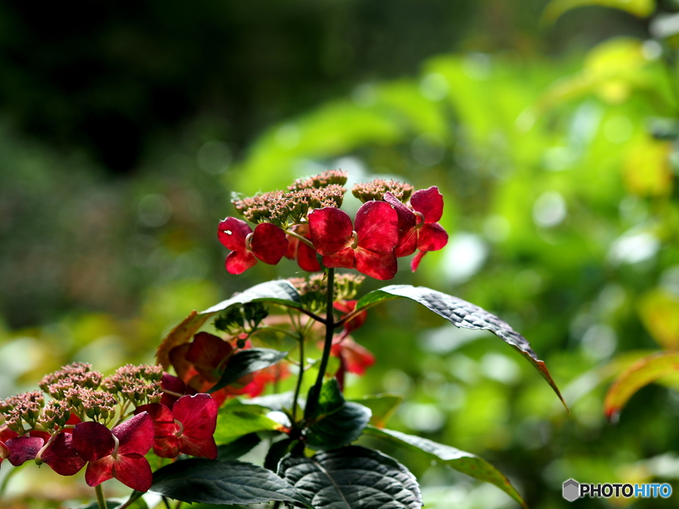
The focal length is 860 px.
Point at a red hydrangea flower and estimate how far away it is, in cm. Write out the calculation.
Position in the image: (359, 240)
Edges: (309, 226), (393, 248)
Span in pixels = √((393 − 309)² + (248 − 226)²) = 87 px
Actual span ≈ 3.0 cm
Depth = focal length × actual span ÷ span in pixels = 860 × 3.0 ÷ 87 = 29.7 cm
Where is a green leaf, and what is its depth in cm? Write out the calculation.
Position in the image: (459, 319)
Edges: (384, 286), (565, 404)
Span in pixels = √((565 − 384)² + (404 − 286)²) = 216 px
Actual span ≈ 7.5 cm
Depth = focal length × actual span ÷ span in pixels = 860 × 7.5 ÷ 216 = 29.9 cm
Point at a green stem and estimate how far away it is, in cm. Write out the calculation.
Position in the image: (326, 346)
Edges: (312, 413), (334, 269)
Span in pixels = √((334 − 312)² + (413 − 269)²) = 146 px
Actual span ≈ 5.4 cm
Depth = focal length × actual span ÷ span in pixels = 860 × 5.4 ÷ 146 = 31.8 cm
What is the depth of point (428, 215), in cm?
32.1
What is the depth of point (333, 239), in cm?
29.5
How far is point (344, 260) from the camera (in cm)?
29.9
